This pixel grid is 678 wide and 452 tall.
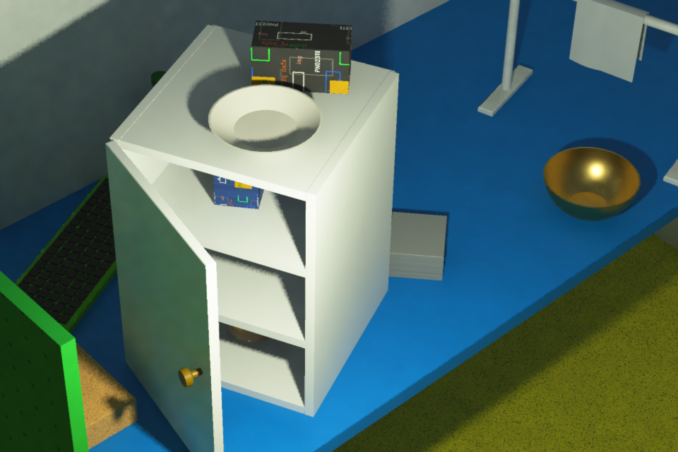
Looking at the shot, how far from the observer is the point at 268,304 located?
2.391 metres

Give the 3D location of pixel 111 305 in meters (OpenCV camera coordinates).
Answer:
(-0.356, 0.125, 2.600)

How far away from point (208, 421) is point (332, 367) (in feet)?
0.886

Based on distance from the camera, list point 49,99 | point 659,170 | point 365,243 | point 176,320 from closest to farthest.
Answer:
point 176,320
point 365,243
point 49,99
point 659,170

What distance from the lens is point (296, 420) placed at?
7.948 ft

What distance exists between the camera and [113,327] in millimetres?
2563

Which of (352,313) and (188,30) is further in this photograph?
(188,30)

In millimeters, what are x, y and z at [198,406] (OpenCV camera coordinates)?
(-192, 247, 2266)

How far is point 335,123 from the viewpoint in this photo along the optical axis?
2.272 m

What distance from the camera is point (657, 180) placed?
112.66 inches

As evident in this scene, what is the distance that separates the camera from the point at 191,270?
6.893ft

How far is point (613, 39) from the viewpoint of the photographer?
2.832 meters

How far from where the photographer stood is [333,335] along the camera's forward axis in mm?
2413

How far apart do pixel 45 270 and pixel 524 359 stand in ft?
4.098

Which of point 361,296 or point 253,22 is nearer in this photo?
point 361,296

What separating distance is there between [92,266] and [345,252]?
0.497m

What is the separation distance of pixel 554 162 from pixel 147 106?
2.674 feet

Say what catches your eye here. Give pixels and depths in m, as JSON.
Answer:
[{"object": "box", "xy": [417, 246], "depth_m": 2.643}]
